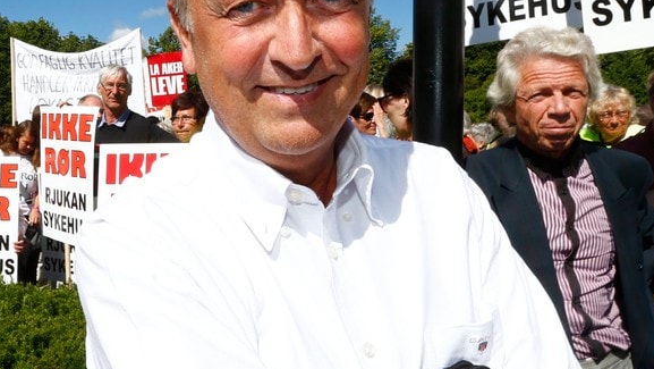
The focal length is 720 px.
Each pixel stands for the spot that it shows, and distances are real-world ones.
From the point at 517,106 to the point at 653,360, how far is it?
1.14 m

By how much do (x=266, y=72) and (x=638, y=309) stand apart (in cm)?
251

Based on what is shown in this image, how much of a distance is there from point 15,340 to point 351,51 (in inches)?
92.7

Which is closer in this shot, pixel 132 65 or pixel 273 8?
pixel 273 8

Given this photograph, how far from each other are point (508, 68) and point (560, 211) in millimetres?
645

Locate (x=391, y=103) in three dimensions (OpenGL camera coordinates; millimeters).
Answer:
(459, 605, -5518)

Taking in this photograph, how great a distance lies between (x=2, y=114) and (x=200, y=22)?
196ft

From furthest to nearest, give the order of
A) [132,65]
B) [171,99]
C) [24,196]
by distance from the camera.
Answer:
[171,99] → [132,65] → [24,196]

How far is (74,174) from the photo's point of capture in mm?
5746

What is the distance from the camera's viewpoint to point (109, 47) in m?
9.71

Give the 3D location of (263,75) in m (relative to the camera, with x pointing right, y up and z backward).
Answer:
(-0.11, 0.20, -1.29)

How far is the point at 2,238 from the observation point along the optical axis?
18.6 ft

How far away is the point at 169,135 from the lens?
7.70 m

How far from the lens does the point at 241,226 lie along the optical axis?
128cm

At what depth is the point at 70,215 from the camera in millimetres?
5776

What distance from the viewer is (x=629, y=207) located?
11.0ft

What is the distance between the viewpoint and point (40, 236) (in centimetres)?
704

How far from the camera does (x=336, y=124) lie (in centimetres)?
136

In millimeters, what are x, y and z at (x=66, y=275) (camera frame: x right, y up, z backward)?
(-2247, -795, -6086)

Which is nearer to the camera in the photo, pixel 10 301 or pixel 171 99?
pixel 10 301

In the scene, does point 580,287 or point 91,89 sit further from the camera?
point 91,89

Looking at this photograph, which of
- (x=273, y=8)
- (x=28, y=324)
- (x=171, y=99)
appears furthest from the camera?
(x=171, y=99)

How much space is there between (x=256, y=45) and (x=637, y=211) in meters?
2.66
